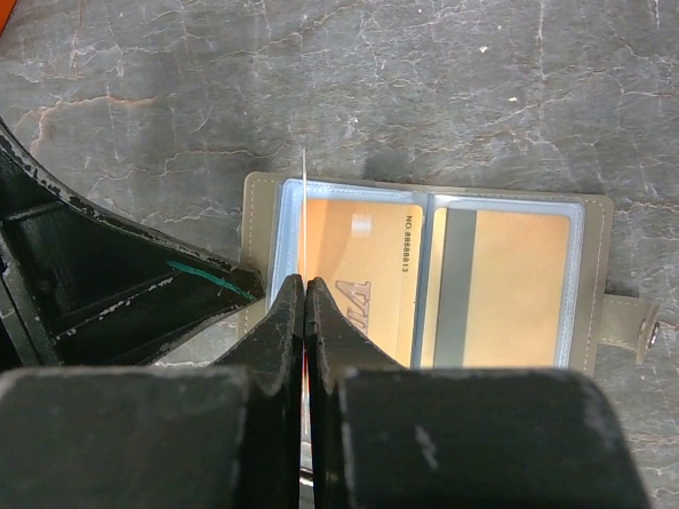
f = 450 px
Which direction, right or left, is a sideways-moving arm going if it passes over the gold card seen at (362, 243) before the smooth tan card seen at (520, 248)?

Right

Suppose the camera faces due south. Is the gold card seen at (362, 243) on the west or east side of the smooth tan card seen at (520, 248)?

East

